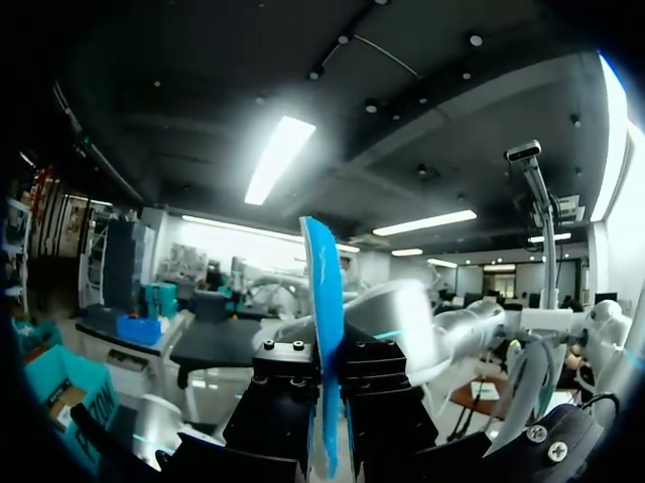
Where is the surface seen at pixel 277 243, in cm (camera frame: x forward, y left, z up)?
(660.6, 172.5, 20.8)

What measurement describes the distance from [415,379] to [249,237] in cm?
662.1

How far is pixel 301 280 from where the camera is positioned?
1.325m

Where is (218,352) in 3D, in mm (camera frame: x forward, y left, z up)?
(1091, 719, -653)

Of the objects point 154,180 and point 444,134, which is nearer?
point 444,134

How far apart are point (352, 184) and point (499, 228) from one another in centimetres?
401.9

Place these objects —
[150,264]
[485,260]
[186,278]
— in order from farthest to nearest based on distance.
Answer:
[485,260] → [186,278] → [150,264]

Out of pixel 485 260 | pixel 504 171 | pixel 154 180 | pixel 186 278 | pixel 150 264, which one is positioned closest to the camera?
pixel 504 171

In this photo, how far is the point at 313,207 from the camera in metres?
5.883

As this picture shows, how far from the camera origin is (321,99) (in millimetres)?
2100

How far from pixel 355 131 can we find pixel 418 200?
219.8 cm

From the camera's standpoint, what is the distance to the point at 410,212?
206.19 inches

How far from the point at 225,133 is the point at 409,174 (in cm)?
331.9

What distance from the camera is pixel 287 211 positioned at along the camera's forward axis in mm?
5583

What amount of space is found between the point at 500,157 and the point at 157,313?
15.905 ft

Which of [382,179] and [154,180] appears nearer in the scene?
[382,179]

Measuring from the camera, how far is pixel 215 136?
2756mm

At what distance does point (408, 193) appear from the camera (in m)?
3.902

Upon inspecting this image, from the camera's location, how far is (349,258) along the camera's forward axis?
85.91 inches

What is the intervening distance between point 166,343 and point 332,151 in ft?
10.539

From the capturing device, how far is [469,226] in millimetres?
5245

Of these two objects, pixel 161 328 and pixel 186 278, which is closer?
pixel 161 328

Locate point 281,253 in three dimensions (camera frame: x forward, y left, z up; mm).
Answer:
(6608, 1592, -112)
